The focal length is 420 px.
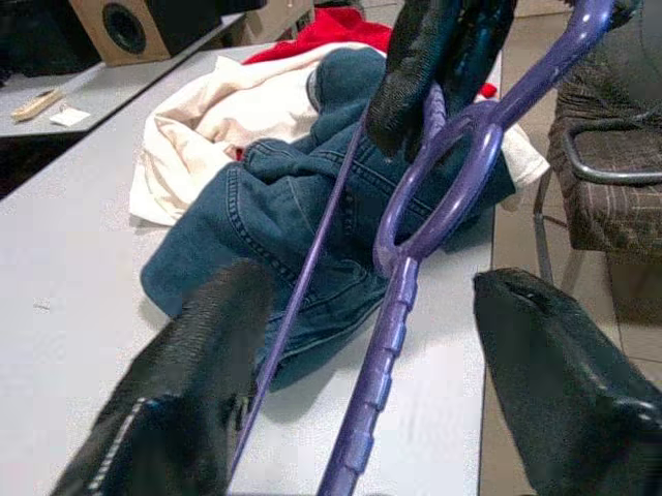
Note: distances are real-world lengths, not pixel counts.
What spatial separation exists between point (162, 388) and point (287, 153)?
298 mm

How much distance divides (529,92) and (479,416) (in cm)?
22.4

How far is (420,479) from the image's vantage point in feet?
0.782

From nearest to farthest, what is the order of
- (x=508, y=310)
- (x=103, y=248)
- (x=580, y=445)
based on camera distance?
(x=580, y=445) → (x=508, y=310) → (x=103, y=248)

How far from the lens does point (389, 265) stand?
0.100 meters

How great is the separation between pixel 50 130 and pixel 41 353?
1.865 feet

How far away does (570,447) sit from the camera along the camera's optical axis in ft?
0.211

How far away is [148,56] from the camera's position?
953 mm

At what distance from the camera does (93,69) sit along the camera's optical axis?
1.009m

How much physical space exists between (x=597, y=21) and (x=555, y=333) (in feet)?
0.208

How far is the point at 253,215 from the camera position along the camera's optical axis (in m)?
0.314

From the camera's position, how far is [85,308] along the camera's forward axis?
40.2cm

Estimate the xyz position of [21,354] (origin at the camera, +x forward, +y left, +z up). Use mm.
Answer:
(374, 280, -93)

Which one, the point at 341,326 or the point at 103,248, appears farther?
the point at 103,248

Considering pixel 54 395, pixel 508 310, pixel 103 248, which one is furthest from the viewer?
pixel 103 248

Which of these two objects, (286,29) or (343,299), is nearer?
(343,299)

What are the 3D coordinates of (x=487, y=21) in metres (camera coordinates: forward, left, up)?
(0.129, -0.049, 0.072)

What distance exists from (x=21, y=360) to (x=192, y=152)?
0.264m

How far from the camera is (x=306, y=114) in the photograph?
46.9cm

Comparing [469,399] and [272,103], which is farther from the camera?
[272,103]

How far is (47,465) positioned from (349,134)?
12.67 inches

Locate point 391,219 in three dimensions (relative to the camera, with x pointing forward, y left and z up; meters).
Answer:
(0.113, -0.016, 0.009)

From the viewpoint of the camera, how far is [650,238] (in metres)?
0.744
